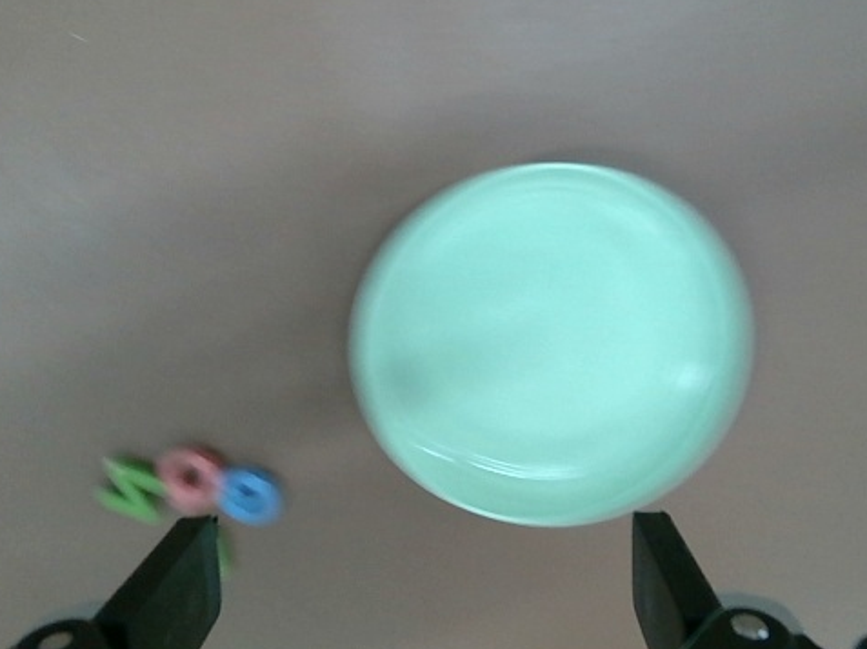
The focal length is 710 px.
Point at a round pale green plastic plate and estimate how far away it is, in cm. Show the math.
Position in the image: (549, 326)
Endpoints: (351, 344), (749, 344)
Size in the image = 749 - 351 = 398 px
Actual size ≈ 20.3 cm
Distance = focal length * actual size / size in the image = 710 * 20.3 / 398 = 36.2 cm
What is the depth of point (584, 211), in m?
0.364
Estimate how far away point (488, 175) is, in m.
0.339
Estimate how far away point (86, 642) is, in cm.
10.3
